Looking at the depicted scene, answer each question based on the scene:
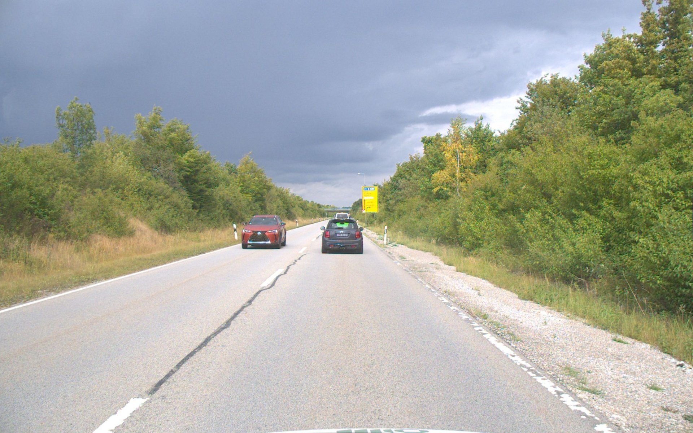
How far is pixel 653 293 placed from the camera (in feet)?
35.9

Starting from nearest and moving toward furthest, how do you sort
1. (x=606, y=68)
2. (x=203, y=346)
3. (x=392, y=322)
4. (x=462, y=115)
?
(x=203, y=346)
(x=392, y=322)
(x=606, y=68)
(x=462, y=115)

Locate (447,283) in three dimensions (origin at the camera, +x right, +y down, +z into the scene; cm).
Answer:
(230, 162, 1409)

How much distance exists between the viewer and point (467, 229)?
24.6 metres

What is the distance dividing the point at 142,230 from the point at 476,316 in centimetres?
2405

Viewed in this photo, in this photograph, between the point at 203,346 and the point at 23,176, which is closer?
the point at 203,346

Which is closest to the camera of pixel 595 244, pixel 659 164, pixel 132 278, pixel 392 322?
pixel 392 322

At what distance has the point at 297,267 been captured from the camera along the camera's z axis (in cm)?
1690

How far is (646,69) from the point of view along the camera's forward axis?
1663 centimetres

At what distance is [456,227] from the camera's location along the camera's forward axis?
28328 millimetres

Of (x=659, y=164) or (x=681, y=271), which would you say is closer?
(x=681, y=271)

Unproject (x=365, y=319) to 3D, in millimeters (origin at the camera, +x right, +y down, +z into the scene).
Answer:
(189, 1488, 8529)

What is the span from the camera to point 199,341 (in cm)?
704

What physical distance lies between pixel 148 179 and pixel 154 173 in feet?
10.1

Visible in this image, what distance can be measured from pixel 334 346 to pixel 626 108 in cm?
1358

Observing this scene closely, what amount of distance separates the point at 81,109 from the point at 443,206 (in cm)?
2030

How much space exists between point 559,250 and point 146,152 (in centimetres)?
2938

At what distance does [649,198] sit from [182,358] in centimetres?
874

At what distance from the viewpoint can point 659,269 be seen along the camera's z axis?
10.1 m

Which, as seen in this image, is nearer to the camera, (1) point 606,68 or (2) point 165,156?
(1) point 606,68

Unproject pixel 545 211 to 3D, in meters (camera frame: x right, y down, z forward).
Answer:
(6.08, -0.05, 18.36)

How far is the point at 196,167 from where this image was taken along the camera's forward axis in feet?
145

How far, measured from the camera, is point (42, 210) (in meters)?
20.1
